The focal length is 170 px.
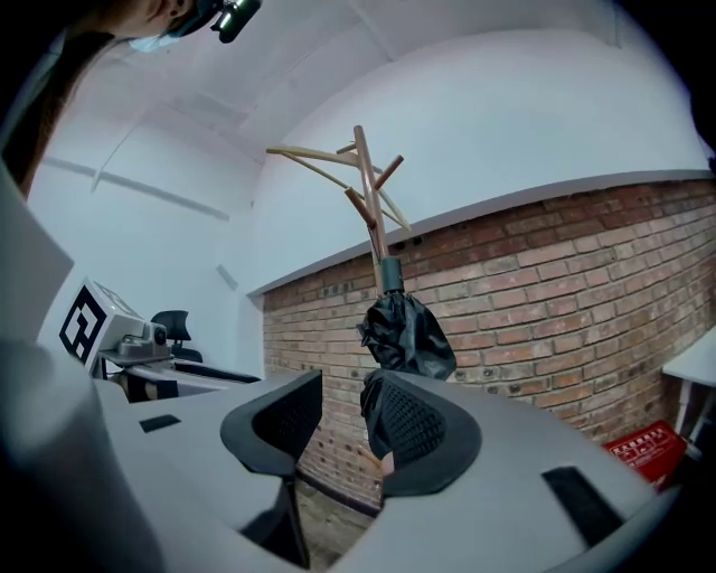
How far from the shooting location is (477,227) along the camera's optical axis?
51.8 cm

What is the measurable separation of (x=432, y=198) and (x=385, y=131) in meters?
0.522

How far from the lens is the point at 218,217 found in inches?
44.96

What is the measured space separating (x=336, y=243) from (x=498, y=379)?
77.8cm

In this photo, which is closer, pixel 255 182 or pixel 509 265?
pixel 509 265

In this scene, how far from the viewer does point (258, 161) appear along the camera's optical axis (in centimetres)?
151.2

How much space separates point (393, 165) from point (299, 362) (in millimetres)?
1020

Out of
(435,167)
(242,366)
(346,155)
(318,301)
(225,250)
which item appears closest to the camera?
(346,155)

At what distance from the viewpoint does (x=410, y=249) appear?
0.658 m

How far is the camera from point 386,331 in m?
0.194

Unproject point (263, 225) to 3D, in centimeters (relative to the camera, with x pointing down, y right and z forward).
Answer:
(-46.5, -71.8, 116.4)

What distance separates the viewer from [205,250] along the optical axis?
102.8cm

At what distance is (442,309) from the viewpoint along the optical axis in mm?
552

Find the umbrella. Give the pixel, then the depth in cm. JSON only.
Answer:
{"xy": [405, 337], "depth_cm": 18.1}

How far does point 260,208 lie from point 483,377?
180.3cm

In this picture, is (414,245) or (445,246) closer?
(445,246)

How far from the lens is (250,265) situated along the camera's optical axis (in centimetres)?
118.0

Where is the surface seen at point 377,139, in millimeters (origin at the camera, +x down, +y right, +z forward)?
(-727, 102, 681)
